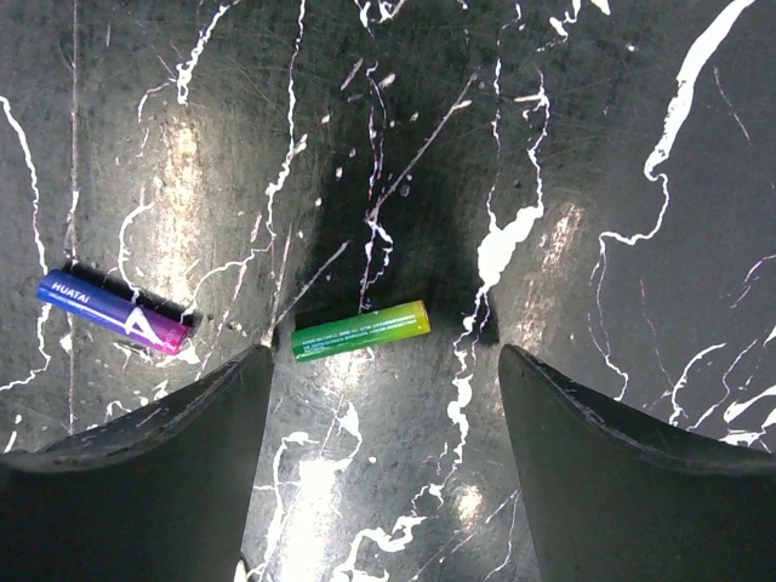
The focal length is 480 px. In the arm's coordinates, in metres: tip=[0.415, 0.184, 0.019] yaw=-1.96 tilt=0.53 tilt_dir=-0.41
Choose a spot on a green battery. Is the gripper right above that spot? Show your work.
Green battery: at (400, 321)
Where the gripper would land: (387, 345)
Error right in the image ≈ 0.004 m
Error up in the image ≈ 0.012 m
Image right, in the arm's axes = (cos(yaw), sin(yaw)) = (cos(-1.96), sin(-1.96)) = (-0.379, -0.925)
Image up, in the arm's axes = (-sin(yaw), cos(yaw)) = (0.925, -0.379)
Move = error right * image right + error up * image up = 0.004 * (-0.379, -0.925) + 0.012 * (0.925, -0.379) = (0.010, -0.008) m
New position = tip + move = (0.415, 0.184) + (0.010, -0.008) = (0.425, 0.176) m
Distance to move = sqrt(0.010^2 + (-0.008)^2) = 0.013 m
Lined up (within 0.02 m)? 0.013 < 0.02, so yes
